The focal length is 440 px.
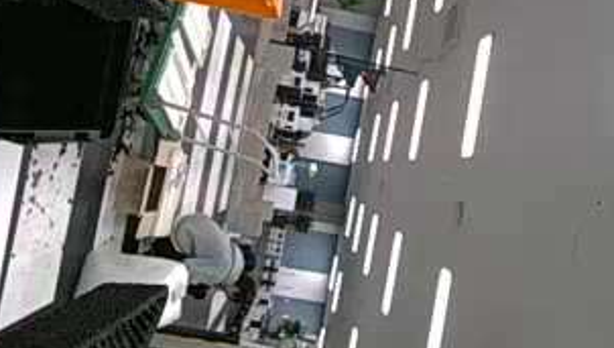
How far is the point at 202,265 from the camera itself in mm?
3270

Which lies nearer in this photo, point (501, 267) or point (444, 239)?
point (501, 267)

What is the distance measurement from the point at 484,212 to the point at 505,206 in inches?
15.12

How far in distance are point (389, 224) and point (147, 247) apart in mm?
5423

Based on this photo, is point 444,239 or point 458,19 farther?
point 458,19

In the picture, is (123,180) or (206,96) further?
(206,96)

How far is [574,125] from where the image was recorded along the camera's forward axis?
2676 millimetres

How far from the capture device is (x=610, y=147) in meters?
2.286

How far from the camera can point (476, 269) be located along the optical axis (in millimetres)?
3794

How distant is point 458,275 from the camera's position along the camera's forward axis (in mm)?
4196

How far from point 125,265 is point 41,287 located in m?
0.437

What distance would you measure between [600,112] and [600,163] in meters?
0.313

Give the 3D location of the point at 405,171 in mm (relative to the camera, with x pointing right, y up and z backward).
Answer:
(1672, 39, -7356)

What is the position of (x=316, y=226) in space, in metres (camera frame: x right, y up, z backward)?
(0.273, -1.407, -11.963)

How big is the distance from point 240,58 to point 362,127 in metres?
5.993

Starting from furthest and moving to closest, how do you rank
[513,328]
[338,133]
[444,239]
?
[338,133], [444,239], [513,328]

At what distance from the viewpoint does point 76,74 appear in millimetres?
529

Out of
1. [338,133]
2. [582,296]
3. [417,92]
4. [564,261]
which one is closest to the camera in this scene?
[582,296]

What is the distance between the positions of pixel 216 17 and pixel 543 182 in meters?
3.114

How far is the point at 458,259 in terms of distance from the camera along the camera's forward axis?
427.8 centimetres

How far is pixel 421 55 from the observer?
24.715 feet

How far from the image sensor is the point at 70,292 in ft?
8.083

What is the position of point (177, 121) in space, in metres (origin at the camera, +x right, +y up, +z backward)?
(-0.861, 0.360, -3.012)
